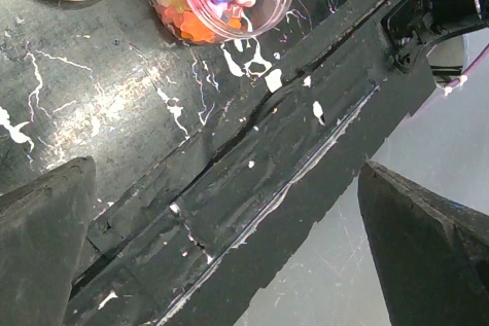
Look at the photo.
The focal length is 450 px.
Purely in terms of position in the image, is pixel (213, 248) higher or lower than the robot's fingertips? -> lower
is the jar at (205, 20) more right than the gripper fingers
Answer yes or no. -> no
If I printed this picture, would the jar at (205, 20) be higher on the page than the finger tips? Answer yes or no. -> yes
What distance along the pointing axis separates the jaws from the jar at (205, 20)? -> 0.142 meters
